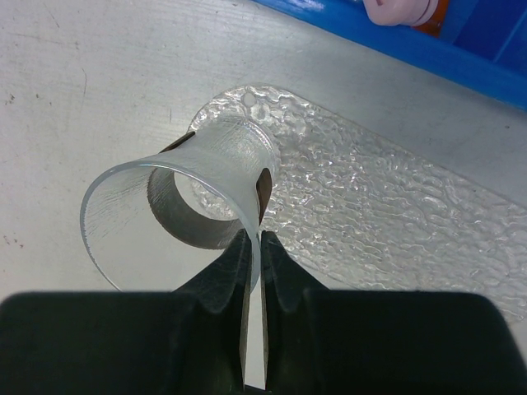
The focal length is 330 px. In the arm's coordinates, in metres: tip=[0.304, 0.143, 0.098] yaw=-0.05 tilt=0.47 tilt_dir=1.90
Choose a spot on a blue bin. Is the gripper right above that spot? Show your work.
Blue bin: at (483, 65)
Spot straight below the gripper: (281, 168)
Error right in the picture ≈ 0.080 m
Error up in the picture ≈ 0.075 m
Picture right, in the arm's axes = (cos(yaw), sin(yaw)) = (cos(-0.05), sin(-0.05)) = (0.999, -0.050)
Picture up, in the arm's axes = (-sin(yaw), cos(yaw)) = (0.050, 0.999)
Move = error right × picture right + error up × picture up = 0.080 × (0.999, -0.050) + 0.075 × (0.050, 0.999) = (0.084, 0.071) m
Goal = tip + move = (0.304, 0.143) + (0.084, 0.071) = (0.388, 0.214) m
Length of the move = √(0.084² + 0.071²) = 0.110 m
Lined up (within 0.02 m)? 0.110 ≥ 0.02, so no
